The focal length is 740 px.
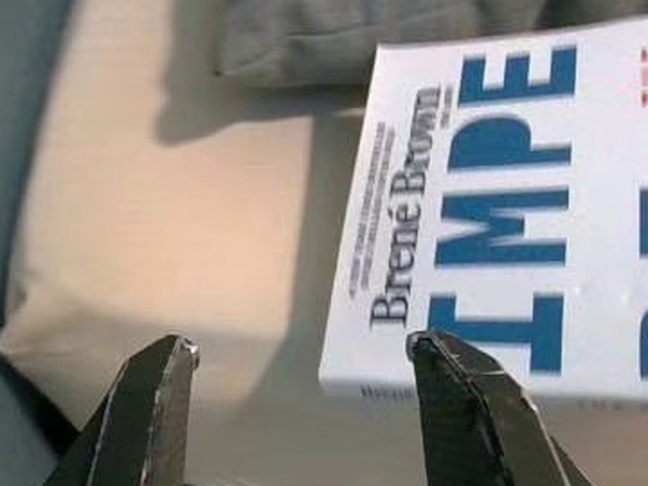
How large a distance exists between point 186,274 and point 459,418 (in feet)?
0.665

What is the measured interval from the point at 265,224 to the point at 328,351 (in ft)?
0.232

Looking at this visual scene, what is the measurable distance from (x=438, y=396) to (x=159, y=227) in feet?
0.696

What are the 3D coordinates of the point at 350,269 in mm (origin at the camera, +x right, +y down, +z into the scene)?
(8, 9, 252)

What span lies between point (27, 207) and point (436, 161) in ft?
0.564

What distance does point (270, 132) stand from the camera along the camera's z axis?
1.037 feet

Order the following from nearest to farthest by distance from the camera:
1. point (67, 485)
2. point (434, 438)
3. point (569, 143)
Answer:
point (67, 485)
point (434, 438)
point (569, 143)

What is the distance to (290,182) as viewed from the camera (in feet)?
0.984

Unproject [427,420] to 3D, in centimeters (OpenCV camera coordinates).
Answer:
(1.4, 2.5, 10.4)

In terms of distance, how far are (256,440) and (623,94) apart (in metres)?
0.184

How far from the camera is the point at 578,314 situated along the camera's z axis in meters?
0.220

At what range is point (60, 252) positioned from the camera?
29.0 cm

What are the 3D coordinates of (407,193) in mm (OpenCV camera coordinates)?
(28, -17, 261)

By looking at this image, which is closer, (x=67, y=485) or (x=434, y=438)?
(x=67, y=485)

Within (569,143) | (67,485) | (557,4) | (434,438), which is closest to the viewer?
(67,485)

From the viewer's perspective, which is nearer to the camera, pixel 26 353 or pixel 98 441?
pixel 98 441

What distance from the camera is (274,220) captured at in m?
0.291

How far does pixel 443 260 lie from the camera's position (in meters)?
0.243

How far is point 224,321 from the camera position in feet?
0.882

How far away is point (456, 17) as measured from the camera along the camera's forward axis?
298 millimetres

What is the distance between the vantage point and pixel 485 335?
0.225 metres

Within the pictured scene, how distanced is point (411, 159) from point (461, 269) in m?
0.049

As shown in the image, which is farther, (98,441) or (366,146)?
(366,146)
